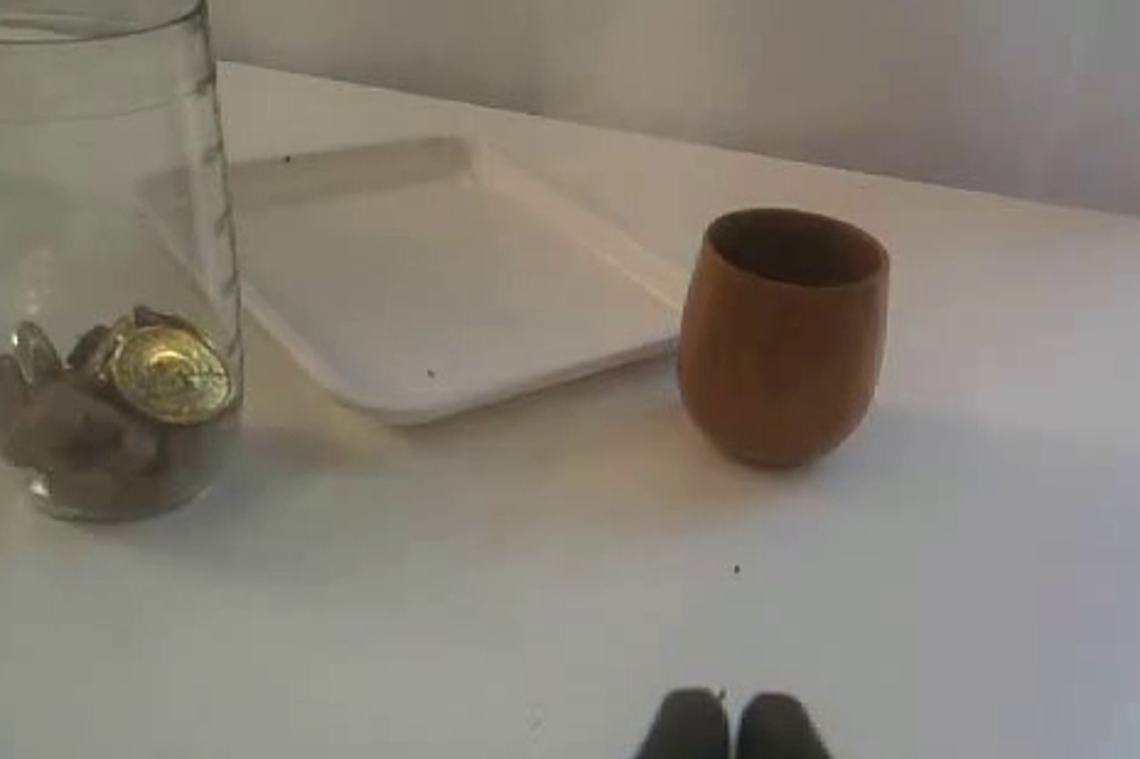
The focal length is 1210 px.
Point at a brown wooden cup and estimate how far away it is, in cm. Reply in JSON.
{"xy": [784, 310], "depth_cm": 39.7}
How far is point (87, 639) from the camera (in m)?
0.337
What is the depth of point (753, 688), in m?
0.351
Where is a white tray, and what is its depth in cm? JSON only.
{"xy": [431, 281], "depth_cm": 53.4}
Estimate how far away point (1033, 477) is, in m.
0.462
